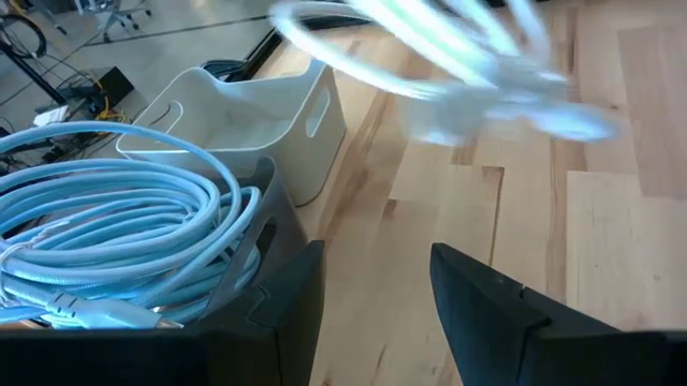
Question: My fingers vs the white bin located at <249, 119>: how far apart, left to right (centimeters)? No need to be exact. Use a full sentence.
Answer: Laterally, the white bin located at <249, 119> lies away from the gripper tips by 13 centimeters left.

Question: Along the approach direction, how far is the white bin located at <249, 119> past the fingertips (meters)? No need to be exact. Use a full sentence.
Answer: The white bin located at <249, 119> lies ahead of the gripper tips, along the gripper axis, by 0.34 meters.

